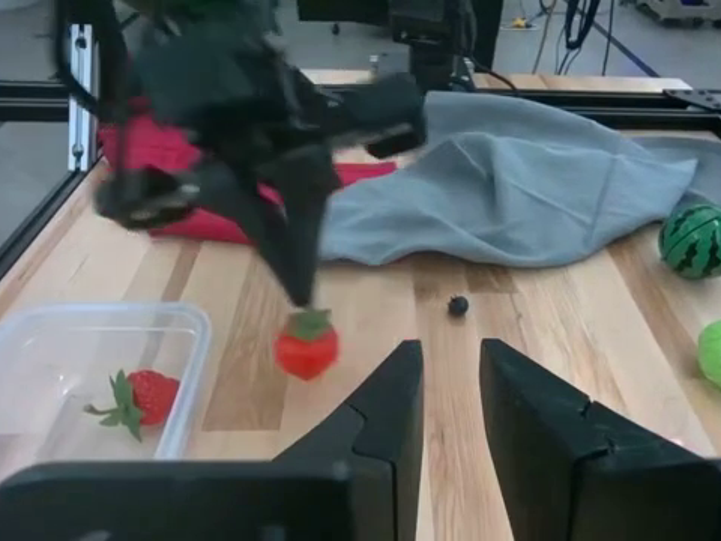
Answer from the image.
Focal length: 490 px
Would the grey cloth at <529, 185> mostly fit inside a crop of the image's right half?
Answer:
yes
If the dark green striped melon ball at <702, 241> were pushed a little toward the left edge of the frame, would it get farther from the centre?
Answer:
no
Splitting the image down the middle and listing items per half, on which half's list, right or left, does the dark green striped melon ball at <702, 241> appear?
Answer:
right
